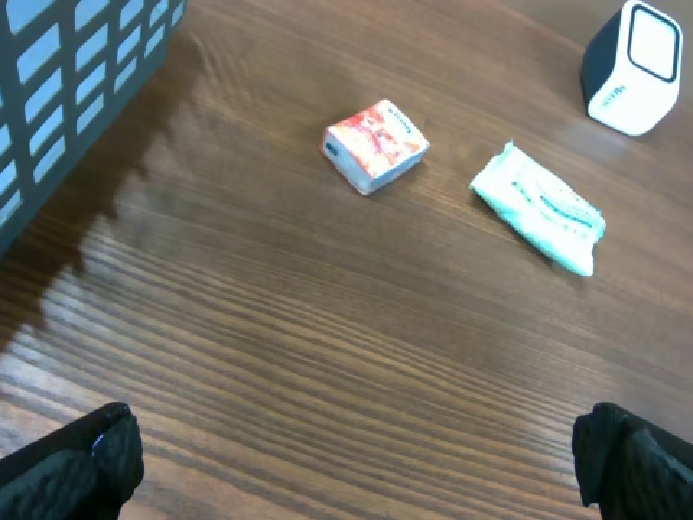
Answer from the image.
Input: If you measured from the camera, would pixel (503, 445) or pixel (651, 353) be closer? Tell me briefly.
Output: Should be pixel (503, 445).
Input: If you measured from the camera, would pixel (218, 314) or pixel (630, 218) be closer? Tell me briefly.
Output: Should be pixel (218, 314).
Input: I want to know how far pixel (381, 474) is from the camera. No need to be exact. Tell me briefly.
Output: Close to 27 cm.
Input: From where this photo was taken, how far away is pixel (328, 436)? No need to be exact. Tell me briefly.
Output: About 27 cm from the camera.
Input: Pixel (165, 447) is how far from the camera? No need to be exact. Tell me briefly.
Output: Looks like 24 cm.
